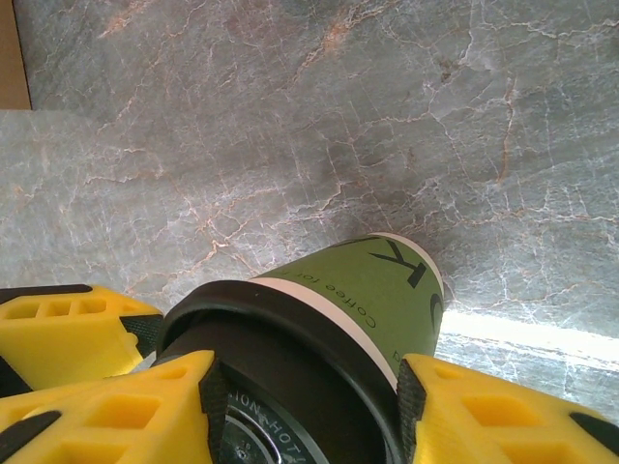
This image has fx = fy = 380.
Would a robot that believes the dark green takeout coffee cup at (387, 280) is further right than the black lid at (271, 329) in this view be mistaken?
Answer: no
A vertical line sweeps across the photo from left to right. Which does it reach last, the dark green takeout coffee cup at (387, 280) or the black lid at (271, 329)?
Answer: the dark green takeout coffee cup
